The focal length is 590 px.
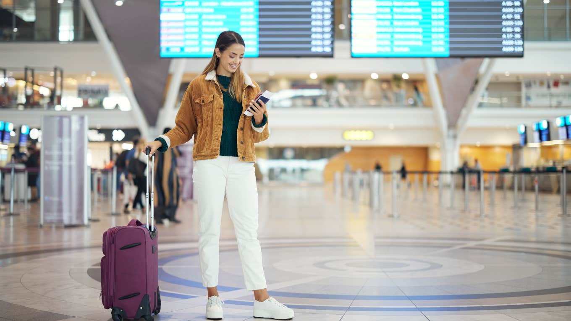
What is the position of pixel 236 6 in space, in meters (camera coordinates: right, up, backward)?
(-0.86, 2.69, -10.33)

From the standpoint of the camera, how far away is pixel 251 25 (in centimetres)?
1030

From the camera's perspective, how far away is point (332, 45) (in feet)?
33.7

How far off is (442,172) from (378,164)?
68.2 feet

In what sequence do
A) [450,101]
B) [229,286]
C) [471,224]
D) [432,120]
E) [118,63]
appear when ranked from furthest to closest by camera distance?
1. [432,120]
2. [450,101]
3. [118,63]
4. [471,224]
5. [229,286]

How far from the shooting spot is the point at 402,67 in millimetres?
33156

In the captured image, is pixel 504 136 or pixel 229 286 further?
pixel 504 136

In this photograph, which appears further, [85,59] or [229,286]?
[85,59]

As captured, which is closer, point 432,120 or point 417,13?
point 417,13

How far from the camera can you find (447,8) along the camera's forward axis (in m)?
10.4

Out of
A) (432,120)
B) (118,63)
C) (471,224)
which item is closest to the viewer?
(471,224)

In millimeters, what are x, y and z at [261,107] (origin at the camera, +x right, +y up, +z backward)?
(-137, 307, -3400)

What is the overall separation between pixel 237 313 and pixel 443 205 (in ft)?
42.6

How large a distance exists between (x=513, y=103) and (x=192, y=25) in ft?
89.0

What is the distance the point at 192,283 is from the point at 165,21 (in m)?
6.69

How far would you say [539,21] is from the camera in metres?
26.9

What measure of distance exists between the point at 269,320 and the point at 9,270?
3.04 m

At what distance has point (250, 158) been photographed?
359cm

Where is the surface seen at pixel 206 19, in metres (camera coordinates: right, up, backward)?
(-1.38, 2.48, -10.32)

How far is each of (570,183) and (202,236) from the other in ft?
71.2

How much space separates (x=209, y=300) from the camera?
352 cm

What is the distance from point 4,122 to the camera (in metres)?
20.3

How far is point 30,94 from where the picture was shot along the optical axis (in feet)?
97.6
